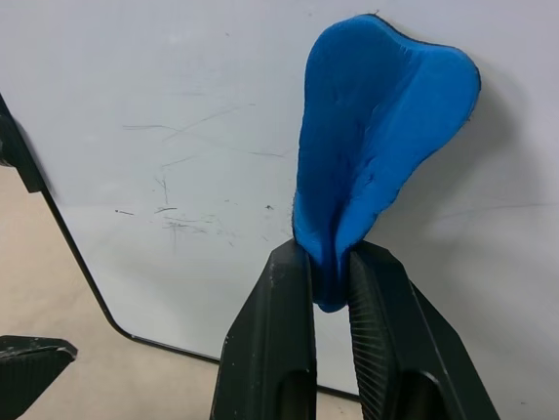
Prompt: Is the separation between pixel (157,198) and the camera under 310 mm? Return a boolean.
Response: True

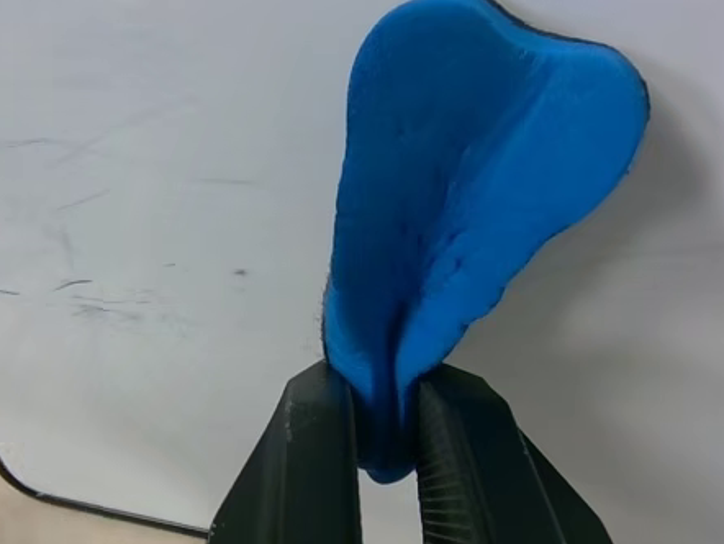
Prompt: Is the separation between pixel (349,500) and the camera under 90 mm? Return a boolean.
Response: True

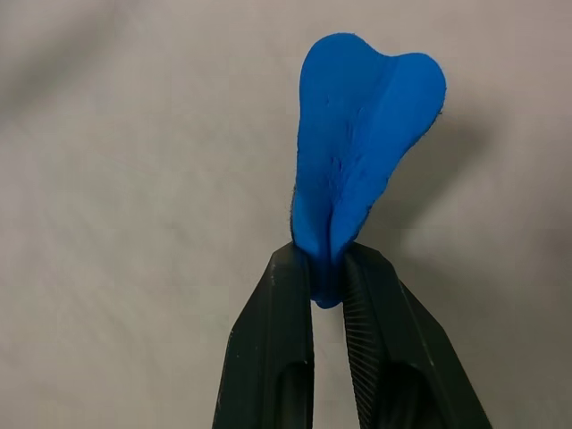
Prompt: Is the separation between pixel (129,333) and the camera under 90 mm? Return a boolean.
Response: False

